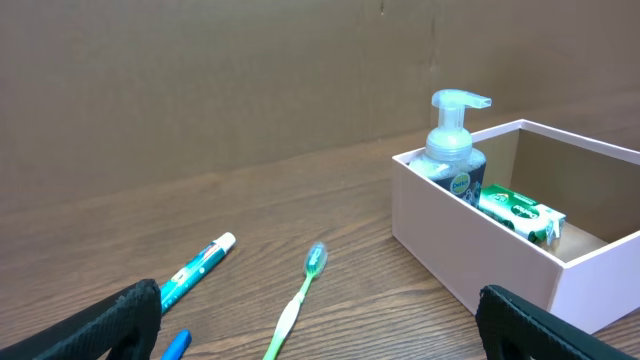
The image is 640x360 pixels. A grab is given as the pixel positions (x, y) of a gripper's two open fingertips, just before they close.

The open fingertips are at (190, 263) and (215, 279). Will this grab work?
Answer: Yes

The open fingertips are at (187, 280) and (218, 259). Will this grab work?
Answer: No

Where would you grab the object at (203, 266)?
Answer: [[178, 269], [201, 296]]

